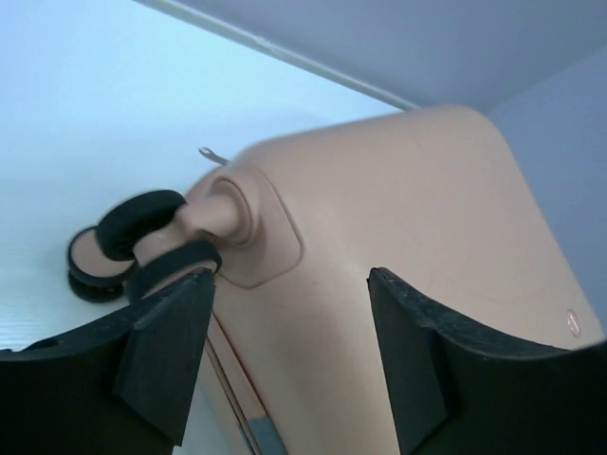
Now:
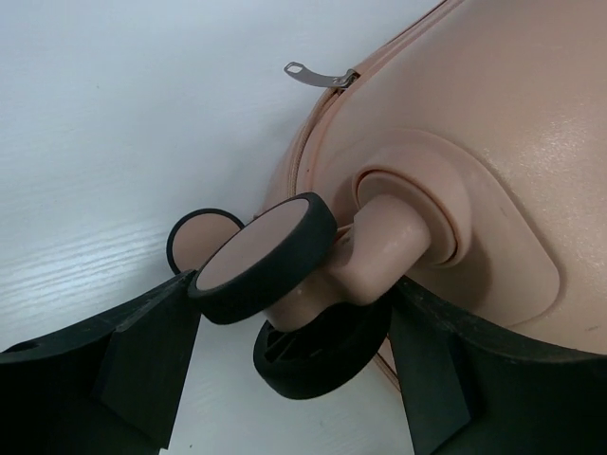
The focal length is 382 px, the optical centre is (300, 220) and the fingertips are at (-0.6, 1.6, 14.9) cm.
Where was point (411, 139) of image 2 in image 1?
[240, 170]
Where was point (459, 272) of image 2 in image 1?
[251, 248]
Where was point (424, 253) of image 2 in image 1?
[234, 231]
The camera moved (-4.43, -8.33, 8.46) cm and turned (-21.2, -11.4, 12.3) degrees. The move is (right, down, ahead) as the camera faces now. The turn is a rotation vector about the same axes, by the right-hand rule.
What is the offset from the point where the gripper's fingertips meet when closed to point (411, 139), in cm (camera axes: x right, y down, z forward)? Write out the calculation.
Same point in image 1: (240, 170)
Lens distortion: small
With the camera's turn undone = (240, 170) rotated by (21.2, 11.4, -12.3) degrees = (288, 22)
Disparity in x = 288 − 411 = -123 px
Pixels from centre = 288 − 300 = -12 px
Depth = (focal length × move right − pixels from centre × move ahead) / disparity = (382 × (-4.43) − (-12) × 8.46) / (-123) = (-1692.26 − (-101.52)) / (-123) = -1590.74 / (-123) = 12.9 cm
Right of the camera = (x − centre x) × depth / focal length = (411 − 300) × 12.9 / 382 = 3.7 cm
Down from the camera = (y − centre y) × depth / focal length = (139 − 220) × 12.9 / 382 = -2.7 cm
Offset = (right, down, depth) − fingertips = (3.7, -2.7, 12.9) − (-0.6, 1.6, 14.9) = (4.3, -4.3, -2.0) cm
Would closing now pinch that exact spot? no
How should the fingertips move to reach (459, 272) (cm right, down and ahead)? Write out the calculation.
Same point in image 1: (251, 248)
Lens distortion: small
With the camera's turn undone = (251, 248) rotated by (21.2, 11.4, -12.3) degrees = (319, 106)
Disparity in y = 106 − 272 = -166 px
Pixels from centre = 106 − 220 = -114 px
Depth = (focal length × move down − pixels from centre × move ahead) / disparity = (382 × (-8.33) − (-114) × 8.46) / (-166) = (-3182.06 − (-964.44)) / (-166) = -2217.62 / (-166) = 13.4 cm
Right of the camera = (x − centre x) × depth / focal length = (459 − 300) × 13.4 / 382 = 5.6 cm
Down from the camera = (y − centre y) × depth / focal length = (272 − 220) × 13.4 / 382 = 1.8 cm
Offset = (right, down, depth) − fingertips = (5.6, 1.8, 13.4) − (-0.6, 1.6, 14.9) = (6.2, 0.2, -1.5) cm
Would closing now pinch that exact spot? no
